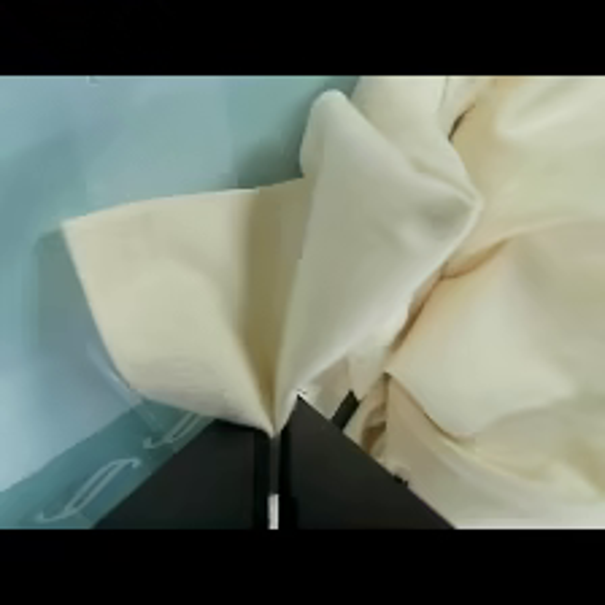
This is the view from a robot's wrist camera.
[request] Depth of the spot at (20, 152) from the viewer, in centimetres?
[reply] About 12.8 centimetres.
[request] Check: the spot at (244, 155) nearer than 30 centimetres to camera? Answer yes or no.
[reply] Yes
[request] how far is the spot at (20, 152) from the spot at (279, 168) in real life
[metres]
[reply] 0.071 metres
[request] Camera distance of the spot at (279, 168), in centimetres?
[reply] Maybe 17.7 centimetres.
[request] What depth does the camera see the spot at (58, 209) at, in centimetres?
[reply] Roughly 13.8 centimetres from the viewpoint.
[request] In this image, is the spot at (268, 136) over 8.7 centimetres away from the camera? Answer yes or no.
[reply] Yes
